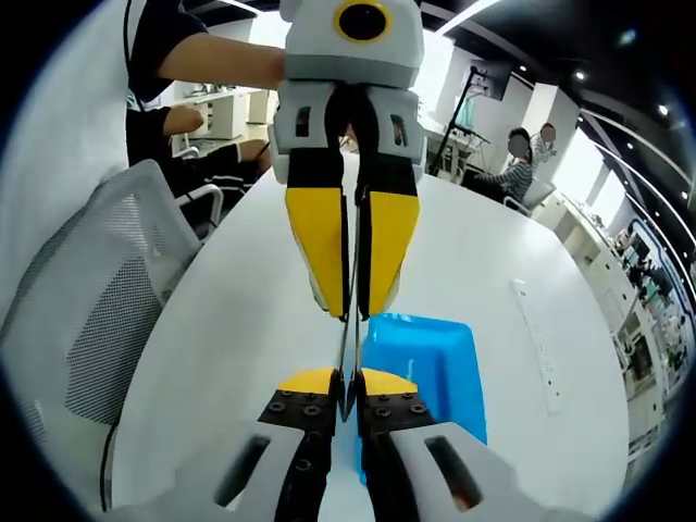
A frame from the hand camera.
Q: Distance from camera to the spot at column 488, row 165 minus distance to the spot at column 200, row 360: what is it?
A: 335.7 centimeters behind.
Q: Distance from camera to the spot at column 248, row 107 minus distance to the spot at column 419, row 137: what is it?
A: 281.5 centimeters behind.
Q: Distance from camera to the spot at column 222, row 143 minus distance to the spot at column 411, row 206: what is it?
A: 241.7 centimeters behind.
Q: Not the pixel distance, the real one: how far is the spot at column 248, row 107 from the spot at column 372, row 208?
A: I get 422.9 centimeters.
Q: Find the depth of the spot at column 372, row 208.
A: The spot at column 372, row 208 sits about 8.5 centimeters away.
